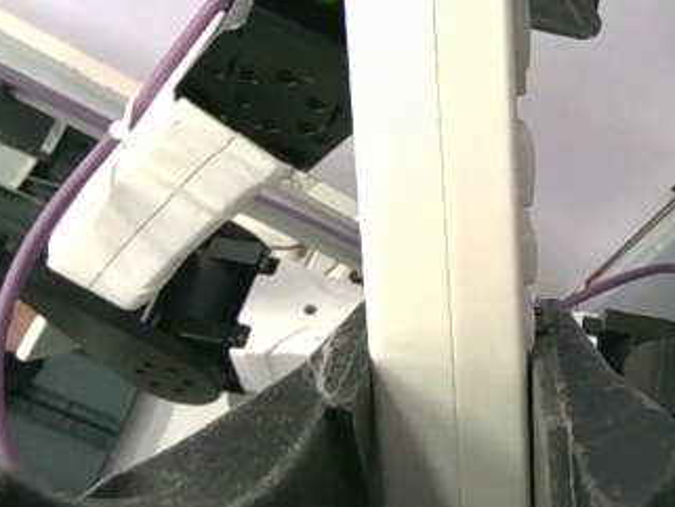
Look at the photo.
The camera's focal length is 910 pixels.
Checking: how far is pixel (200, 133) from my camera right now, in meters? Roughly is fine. Around 0.36 meters.
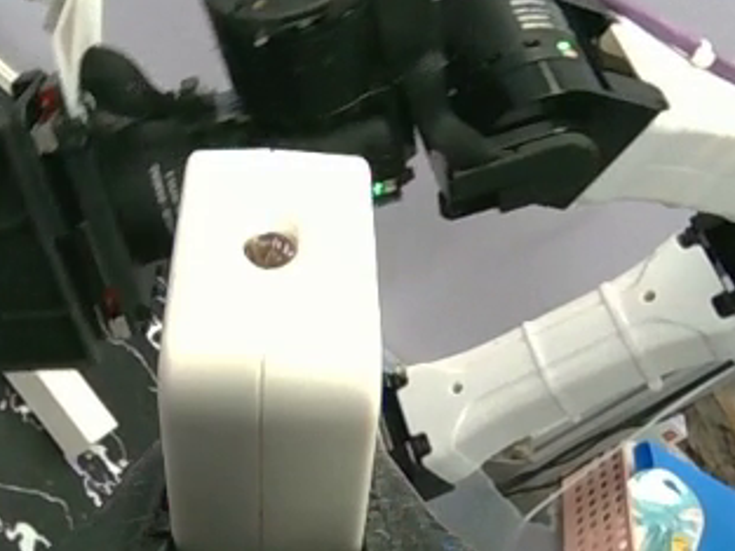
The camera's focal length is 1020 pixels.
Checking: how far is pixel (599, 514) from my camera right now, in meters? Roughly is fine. Around 0.96 meters.
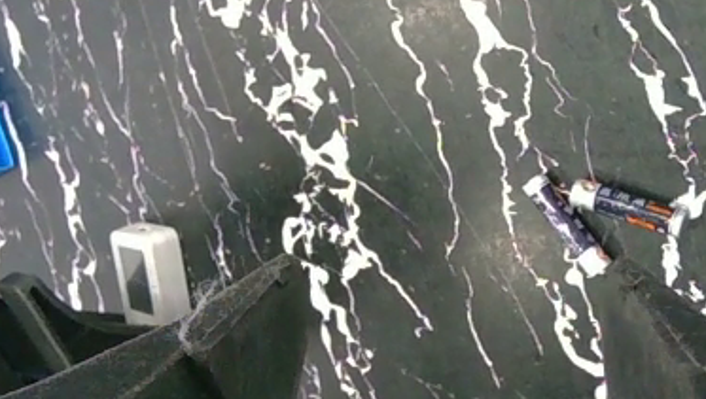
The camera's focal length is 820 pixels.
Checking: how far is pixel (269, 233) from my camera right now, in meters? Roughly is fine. Around 0.42 meters.
